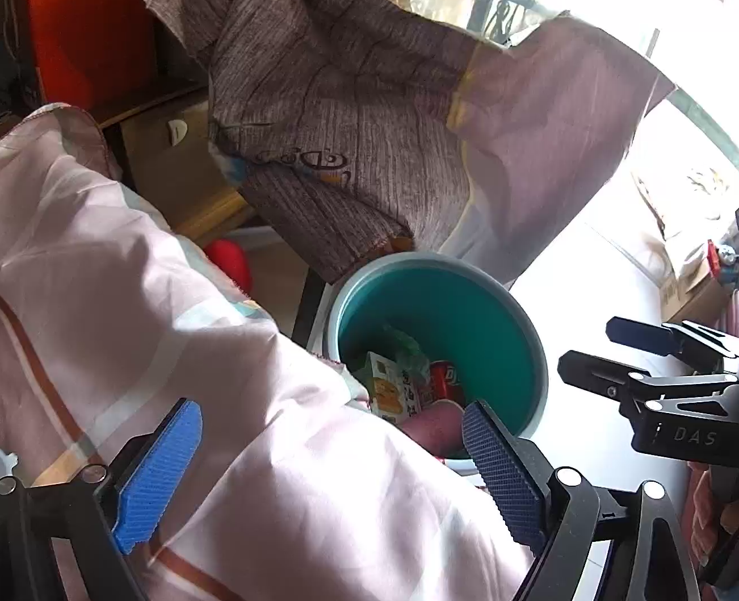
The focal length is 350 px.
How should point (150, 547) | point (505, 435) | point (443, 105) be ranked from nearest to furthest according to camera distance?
point (505, 435)
point (150, 547)
point (443, 105)

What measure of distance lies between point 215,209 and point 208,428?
0.613m

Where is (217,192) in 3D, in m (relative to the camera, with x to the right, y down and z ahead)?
(-0.304, -0.224, 0.638)

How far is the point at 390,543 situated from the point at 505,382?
28.6 cm

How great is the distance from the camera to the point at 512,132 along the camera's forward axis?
50.4 cm

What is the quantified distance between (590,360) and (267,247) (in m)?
0.885

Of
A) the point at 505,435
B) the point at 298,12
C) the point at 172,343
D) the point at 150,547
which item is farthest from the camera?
the point at 298,12

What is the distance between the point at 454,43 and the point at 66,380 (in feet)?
2.087

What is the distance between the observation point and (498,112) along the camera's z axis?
478 mm

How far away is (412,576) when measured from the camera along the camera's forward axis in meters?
0.135

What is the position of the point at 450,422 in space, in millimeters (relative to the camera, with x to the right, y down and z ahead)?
(93, 133, 363)

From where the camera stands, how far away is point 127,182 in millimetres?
443

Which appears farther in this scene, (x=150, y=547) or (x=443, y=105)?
(x=443, y=105)

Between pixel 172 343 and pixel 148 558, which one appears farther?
pixel 172 343

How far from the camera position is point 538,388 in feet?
1.046

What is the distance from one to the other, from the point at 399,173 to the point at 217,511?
379 mm

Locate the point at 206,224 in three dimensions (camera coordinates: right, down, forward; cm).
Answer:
(-33.8, -16.2, 66.1)

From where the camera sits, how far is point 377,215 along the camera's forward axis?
37.6cm

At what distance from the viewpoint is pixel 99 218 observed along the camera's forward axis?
0.618ft

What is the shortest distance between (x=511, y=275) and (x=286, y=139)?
0.432m

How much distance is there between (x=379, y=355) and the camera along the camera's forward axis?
44.5 centimetres

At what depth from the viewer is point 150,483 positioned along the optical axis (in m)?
0.067

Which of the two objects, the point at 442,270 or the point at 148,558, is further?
the point at 442,270
